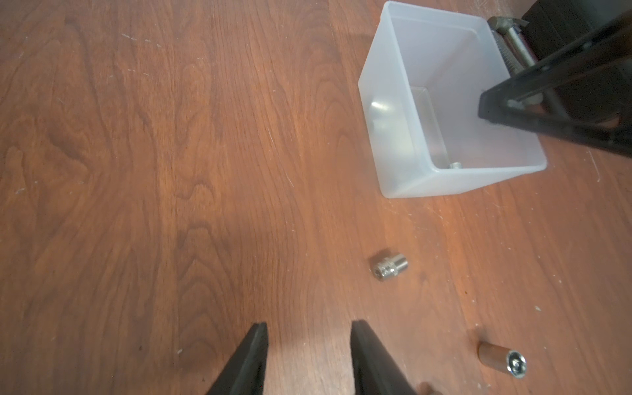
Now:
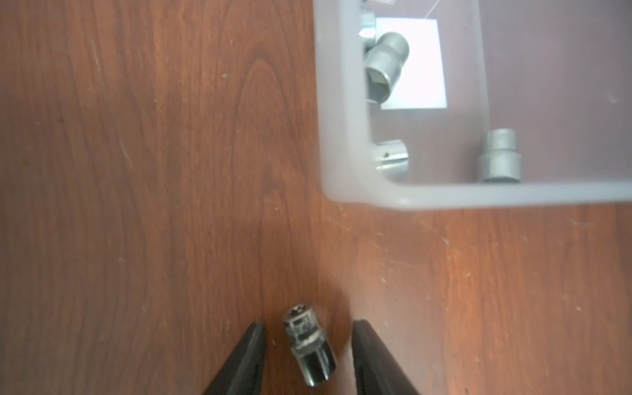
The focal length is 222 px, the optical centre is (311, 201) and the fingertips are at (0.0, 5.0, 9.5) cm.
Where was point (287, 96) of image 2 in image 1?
[357, 151]
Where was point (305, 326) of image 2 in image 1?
[390, 265]
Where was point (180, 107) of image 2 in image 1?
[311, 157]
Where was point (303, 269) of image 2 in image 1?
[378, 232]
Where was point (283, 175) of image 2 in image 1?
[362, 187]
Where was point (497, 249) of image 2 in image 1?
[465, 220]
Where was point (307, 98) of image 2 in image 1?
[366, 152]
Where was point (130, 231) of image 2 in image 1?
[295, 216]
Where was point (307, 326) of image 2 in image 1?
[390, 265]
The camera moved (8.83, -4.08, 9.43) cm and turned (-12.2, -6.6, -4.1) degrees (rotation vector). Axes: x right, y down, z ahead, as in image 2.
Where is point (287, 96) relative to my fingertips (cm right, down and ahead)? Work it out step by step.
In image 1: (357, 151)
Lens distortion: small
Without the rotation = (357, 151) rotated by (12.2, 6.6, 4.1) degrees = (395, 100)
Shift in x = 395 − 287 = 108 px
Pixels from centre = 395 − 311 = 84 px
Depth = (focal length × move right − pixels from centre × move ahead) ÷ shift = (222 × 8.83 − 84 × 9.43) ÷ 108 = (1960.26 − 792.12) ÷ 108 = 1168.14 ÷ 108 = 10.8 cm
Right of the camera ≈ -1.2 cm
Down from the camera ≈ -4.8 cm
From the fingertips = (right, down, depth) − fingertips = (-1.2, -4.8, 10.8) − (0.0, 5.0, 9.5) = (-1.2, -9.8, 1.3) cm
Would the fingertips close on that exact spot? no
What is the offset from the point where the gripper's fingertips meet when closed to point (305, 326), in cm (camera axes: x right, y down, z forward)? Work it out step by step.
In image 1: (390, 265)
Lens distortion: small
Without the rotation = (390, 265) rotated by (12.2, 6.6, 4.1) degrees = (413, 224)
Shift in x = 413 − 305 = 108 px
Pixels from centre = 413 − 311 = 102 px
Depth = (focal length × move right − pixels from centre × move ahead) ÷ shift = (222 × 8.83 − 102 × 9.43) ÷ 108 = (1960.26 − 961.86) ÷ 108 = 998.4 ÷ 108 = 9.2 cm
Right of the camera ≈ -0.2 cm
Down from the camera ≈ 4.9 cm
From the fingertips = (right, down, depth) − fingertips = (-0.2, 4.9, 9.2) − (0.0, 5.0, 9.5) = (-0.2, -0.1, -0.3) cm
Would the fingertips close on that exact spot? yes
